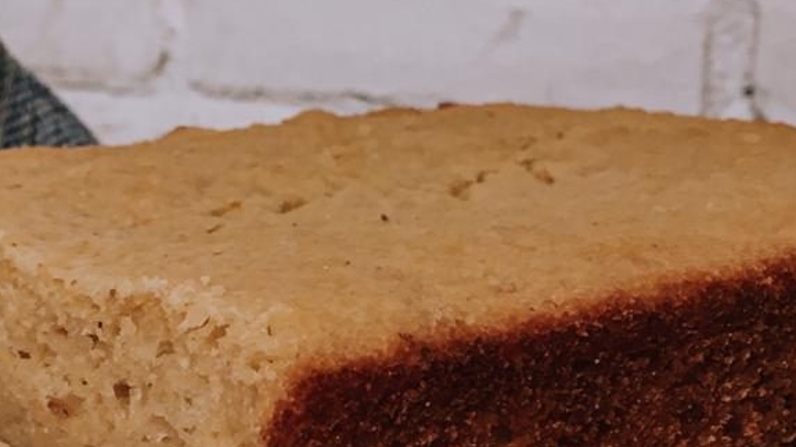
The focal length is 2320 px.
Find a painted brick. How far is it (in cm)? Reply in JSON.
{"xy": [446, 36], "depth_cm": 80.9}
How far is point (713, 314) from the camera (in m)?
0.51
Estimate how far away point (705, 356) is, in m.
0.52
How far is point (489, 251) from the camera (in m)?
0.51
